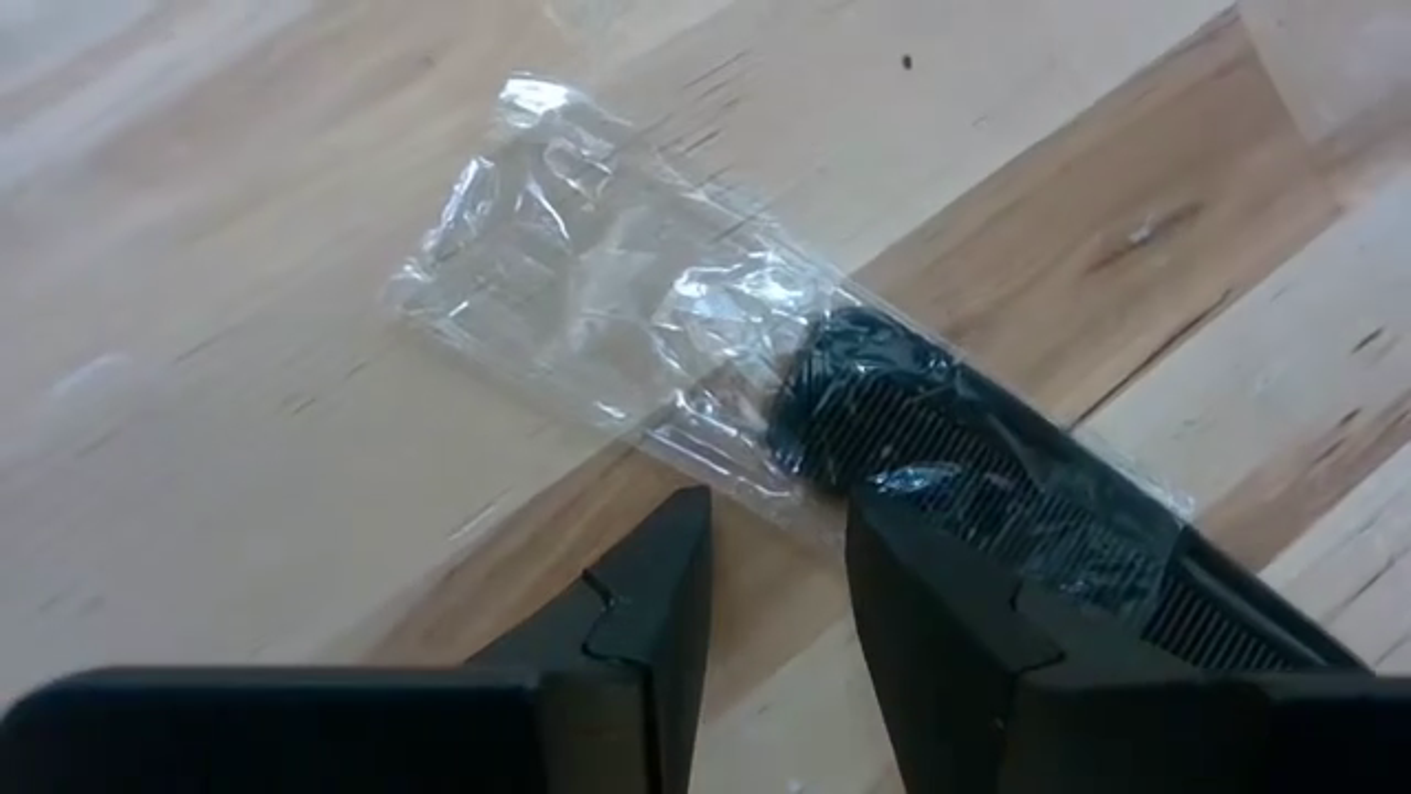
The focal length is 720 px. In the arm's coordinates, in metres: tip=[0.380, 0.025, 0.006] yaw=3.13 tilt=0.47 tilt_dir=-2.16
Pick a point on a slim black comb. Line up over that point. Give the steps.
Slim black comb: pixel (971, 473)
Where the gripper would land: (776, 527)
Error right in the picture ≈ 0.027 m
Error up in the picture ≈ 0.008 m
Picture right, in the arm's axes = (cos(yaw), sin(yaw)) = (cos(3.13), sin(3.13)) = (-1.000, 0.012)
Picture up, in the arm's axes = (-sin(yaw), cos(yaw)) = (-0.012, -1.000)
Move = error right × picture right + error up × picture up = 0.027 × (-1.000, 0.012) + 0.008 × (-0.012, -1.000) = (-0.027, -0.008) m
Goal = tip + move = (0.380, 0.025) + (-0.027, -0.008) = (0.353, 0.017) m
Distance to move = √((-0.027)² + (-0.008)²) = 0.028 m
Lined up before moving (within 0.02 m)? 0.028 ≥ 0.02, so no
